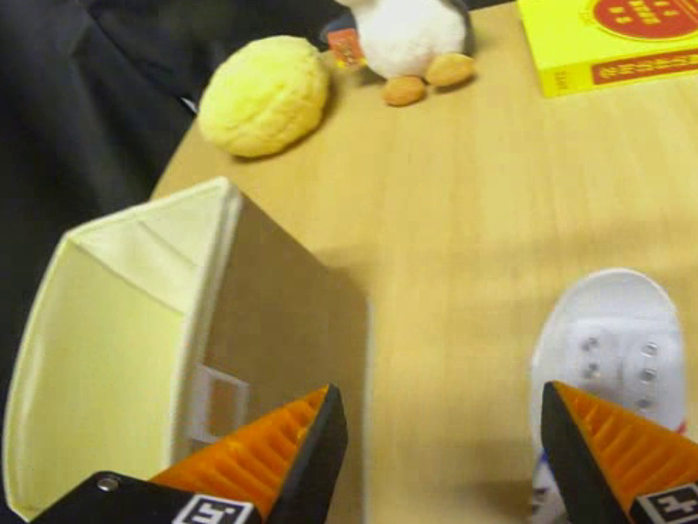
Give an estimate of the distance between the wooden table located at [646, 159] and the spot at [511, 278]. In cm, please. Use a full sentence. The Euclidean distance from the wooden table located at [646, 159] to the spot at [511, 278] measures 15.4 cm.
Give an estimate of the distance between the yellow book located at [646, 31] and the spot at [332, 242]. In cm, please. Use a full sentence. The Euclidean distance from the yellow book located at [646, 31] to the spot at [332, 242] measures 37.7 cm.
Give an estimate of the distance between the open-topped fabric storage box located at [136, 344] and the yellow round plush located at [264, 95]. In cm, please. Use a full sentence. The Euclidean distance from the open-topped fabric storage box located at [136, 344] to the yellow round plush located at [264, 95] measures 30.7 cm.
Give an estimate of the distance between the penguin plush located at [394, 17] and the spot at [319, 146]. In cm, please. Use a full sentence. The Euclidean distance from the penguin plush located at [394, 17] to the spot at [319, 146] measures 18.3 cm.
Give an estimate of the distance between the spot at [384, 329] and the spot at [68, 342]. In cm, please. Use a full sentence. The Euclidean distance from the spot at [384, 329] to the spot at [68, 342] measures 24.5 cm.
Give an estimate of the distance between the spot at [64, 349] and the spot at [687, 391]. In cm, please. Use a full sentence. The Euclidean distance from the spot at [64, 349] to the spot at [687, 391] measures 41.7 cm.
